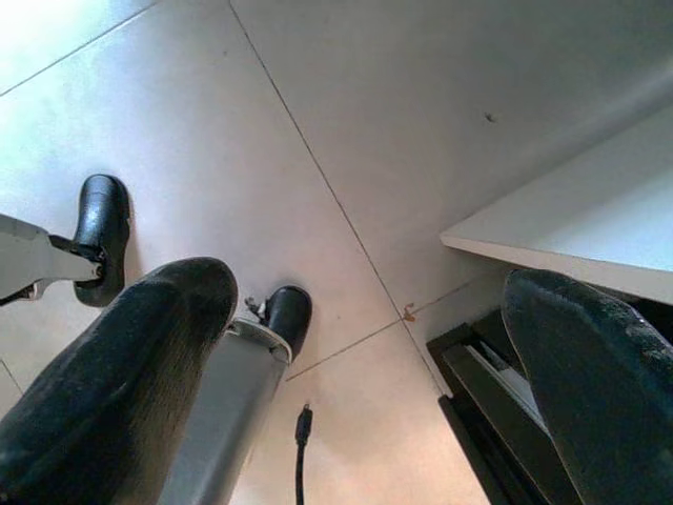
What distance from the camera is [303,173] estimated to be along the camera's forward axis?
615 mm

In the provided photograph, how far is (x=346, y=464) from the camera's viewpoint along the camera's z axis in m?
0.67

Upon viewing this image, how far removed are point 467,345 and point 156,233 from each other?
1.574 ft

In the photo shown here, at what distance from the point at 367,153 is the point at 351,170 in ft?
0.11

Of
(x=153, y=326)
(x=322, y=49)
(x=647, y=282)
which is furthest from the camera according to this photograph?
(x=322, y=49)

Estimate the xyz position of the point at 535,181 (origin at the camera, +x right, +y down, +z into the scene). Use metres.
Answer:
(0.289, -0.096, 0.617)

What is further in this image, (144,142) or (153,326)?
(144,142)

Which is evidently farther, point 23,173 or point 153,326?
point 23,173

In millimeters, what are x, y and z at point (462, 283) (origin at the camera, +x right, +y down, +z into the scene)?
(187, 54, 638)

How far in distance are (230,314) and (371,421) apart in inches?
24.42

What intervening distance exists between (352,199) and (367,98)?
143mm

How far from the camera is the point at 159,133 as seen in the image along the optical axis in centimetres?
60.5

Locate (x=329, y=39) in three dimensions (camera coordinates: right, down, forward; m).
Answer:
(-0.010, -0.290, 0.591)

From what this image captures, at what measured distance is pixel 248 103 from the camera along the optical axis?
0.60 m

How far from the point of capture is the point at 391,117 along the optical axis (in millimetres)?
604

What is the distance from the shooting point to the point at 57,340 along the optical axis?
641 mm

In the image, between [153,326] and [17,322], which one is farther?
[17,322]

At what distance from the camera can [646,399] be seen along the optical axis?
6.0cm

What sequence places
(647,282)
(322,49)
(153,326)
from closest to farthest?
(153,326) < (647,282) < (322,49)

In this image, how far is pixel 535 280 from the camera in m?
0.09

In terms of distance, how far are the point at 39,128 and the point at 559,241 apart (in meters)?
0.68

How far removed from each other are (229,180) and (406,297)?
31.2 centimetres

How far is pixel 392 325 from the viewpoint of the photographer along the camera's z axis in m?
0.65
